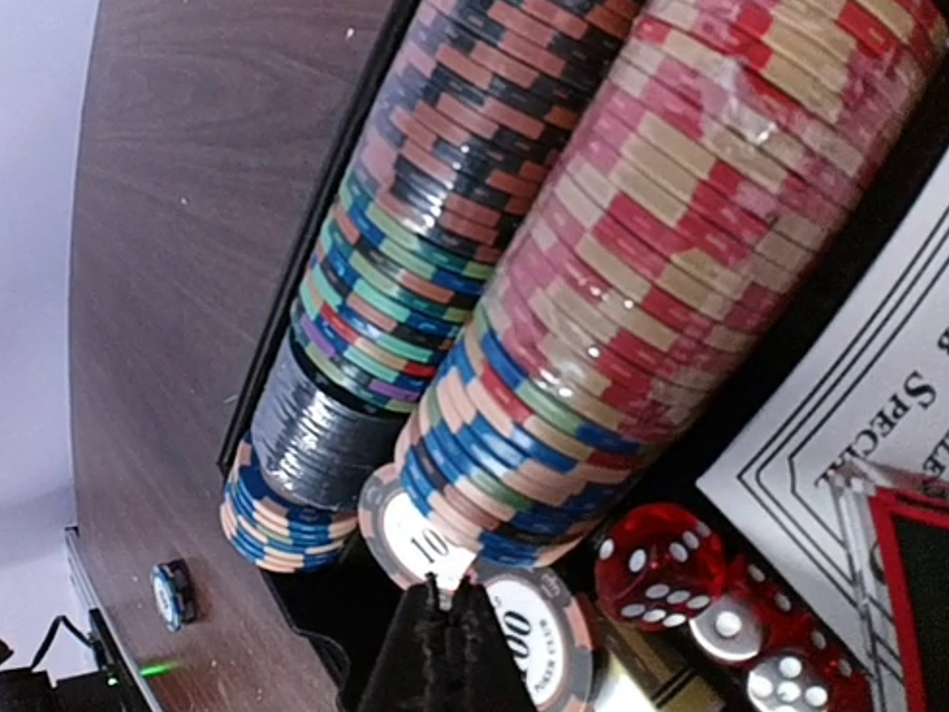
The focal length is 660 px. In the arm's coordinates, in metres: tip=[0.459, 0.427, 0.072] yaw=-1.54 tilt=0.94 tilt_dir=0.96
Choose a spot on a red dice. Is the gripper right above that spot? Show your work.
Red dice: at (662, 564)
Spot straight below the gripper: (537, 573)
Gap right in the picture ≈ 0.026 m
Gap up in the picture ≈ 0.008 m
Picture right, in the arm's axes = (cos(yaw), sin(yaw)) = (cos(-1.54), sin(-1.54)) = (0.031, -1.000)
Picture up, in the arm's axes = (-sin(yaw), cos(yaw)) = (1.000, 0.031)
Move = gap right × picture right + gap up × picture up = 0.026 × (0.031, -1.000) + 0.008 × (1.000, 0.031) = (0.009, -0.026) m
Goal = tip + move = (0.459, 0.427) + (0.009, -0.026) = (0.468, 0.401) m
Distance to move = √(0.009² + (-0.026)²) = 0.028 m
Lined up (within 0.02 m)? 0.028 ≥ 0.02, so no
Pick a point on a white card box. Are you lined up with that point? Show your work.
White card box: at (911, 379)
Spot straight below the gripper: (537, 573)
Gap right in the picture ≈ 0.061 m
Gap up in the picture ≈ 0.036 m
Picture right, in the arm's axes = (cos(yaw), sin(yaw)) = (cos(-1.54), sin(-1.54)) = (0.031, -1.000)
Picture up, in the arm's axes = (-sin(yaw), cos(yaw)) = (1.000, 0.031)
Move = gap right × picture right + gap up × picture up = 0.061 × (0.031, -1.000) + 0.036 × (1.000, 0.031) = (0.038, -0.060) m
Goal = tip + move = (0.459, 0.427) + (0.038, -0.060) = (0.497, 0.367) m
Distance to move = √(0.038² + (-0.060)²) = 0.071 m
Lined up (within 0.02 m)? 0.071 ≥ 0.02, so no
